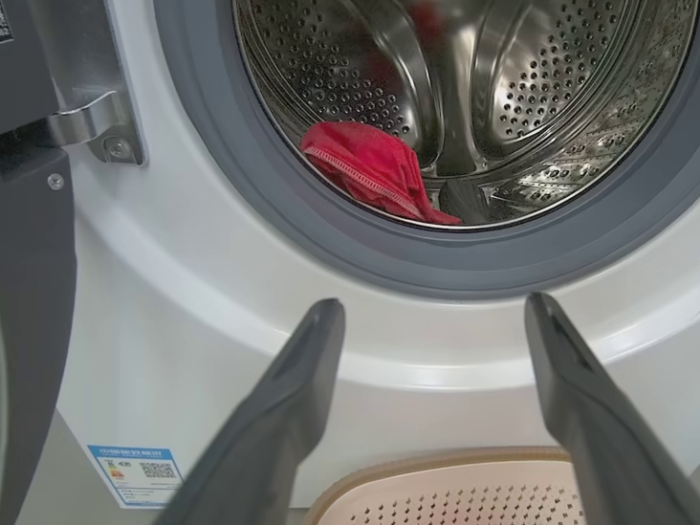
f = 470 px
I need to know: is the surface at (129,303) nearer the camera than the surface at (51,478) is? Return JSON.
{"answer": true}

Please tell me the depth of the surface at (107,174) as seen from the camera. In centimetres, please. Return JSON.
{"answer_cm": 27.9}

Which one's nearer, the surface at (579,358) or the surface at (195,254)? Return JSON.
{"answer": "surface at (579,358)"}

